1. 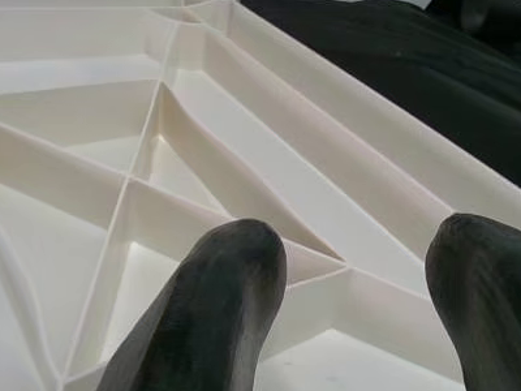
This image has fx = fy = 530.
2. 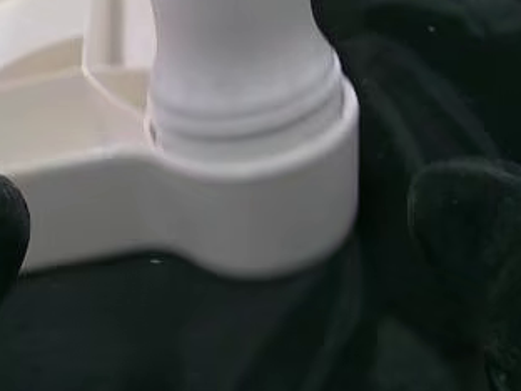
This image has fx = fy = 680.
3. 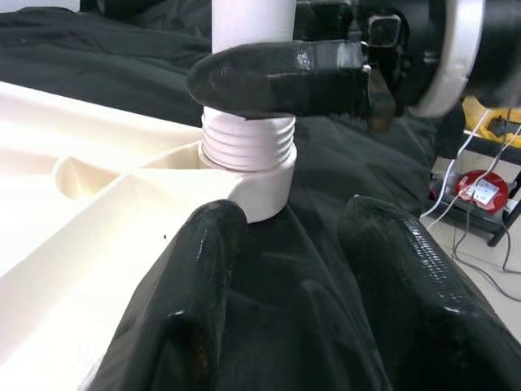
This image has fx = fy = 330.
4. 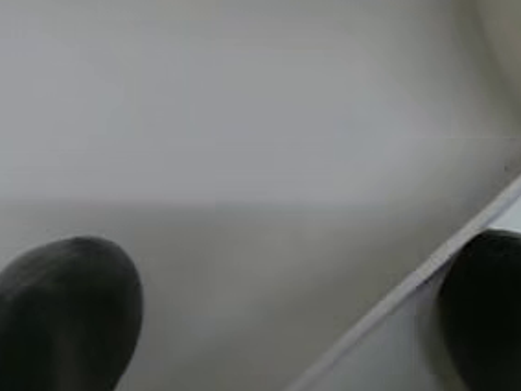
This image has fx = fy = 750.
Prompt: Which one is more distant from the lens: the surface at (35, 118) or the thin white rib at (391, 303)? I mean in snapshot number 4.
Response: surface at (35, 118)

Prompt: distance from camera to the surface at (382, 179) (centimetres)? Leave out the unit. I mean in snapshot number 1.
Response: 26

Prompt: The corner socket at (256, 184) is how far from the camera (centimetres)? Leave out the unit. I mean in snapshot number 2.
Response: 16

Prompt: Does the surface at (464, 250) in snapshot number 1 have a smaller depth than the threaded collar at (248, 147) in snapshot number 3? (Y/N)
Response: Y.

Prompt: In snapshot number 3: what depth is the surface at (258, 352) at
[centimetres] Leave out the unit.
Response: 14

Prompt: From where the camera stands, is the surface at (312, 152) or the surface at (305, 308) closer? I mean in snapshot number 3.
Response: surface at (305, 308)

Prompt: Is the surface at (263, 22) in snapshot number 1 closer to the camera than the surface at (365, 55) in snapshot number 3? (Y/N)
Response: N.

